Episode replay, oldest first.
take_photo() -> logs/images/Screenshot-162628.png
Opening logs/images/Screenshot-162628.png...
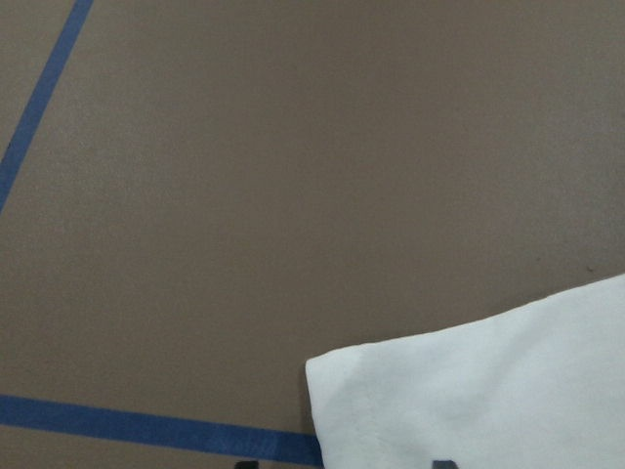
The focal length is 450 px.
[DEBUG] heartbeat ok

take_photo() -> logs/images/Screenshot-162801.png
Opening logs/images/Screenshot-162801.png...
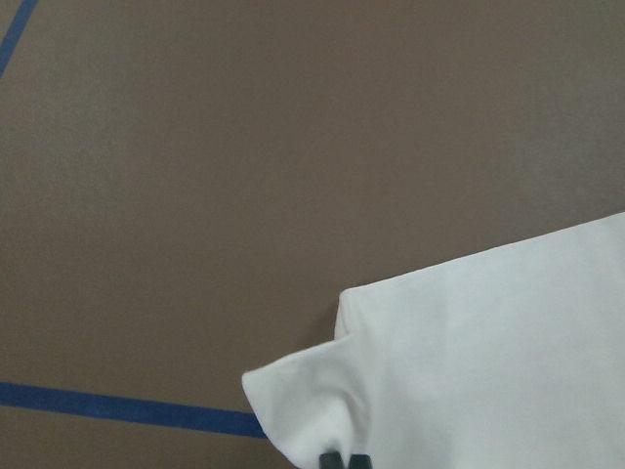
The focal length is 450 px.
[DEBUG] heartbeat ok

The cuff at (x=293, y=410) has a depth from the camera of 7.6 in.
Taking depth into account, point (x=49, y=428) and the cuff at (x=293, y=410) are 4.3 in apart.
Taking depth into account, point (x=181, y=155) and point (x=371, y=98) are 4.5 in apart.
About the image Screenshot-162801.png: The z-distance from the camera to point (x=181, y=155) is 10.0 in.
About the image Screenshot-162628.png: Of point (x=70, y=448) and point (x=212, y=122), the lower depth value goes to point (x=70, y=448).
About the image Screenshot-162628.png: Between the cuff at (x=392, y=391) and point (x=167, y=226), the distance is 4.5 in.
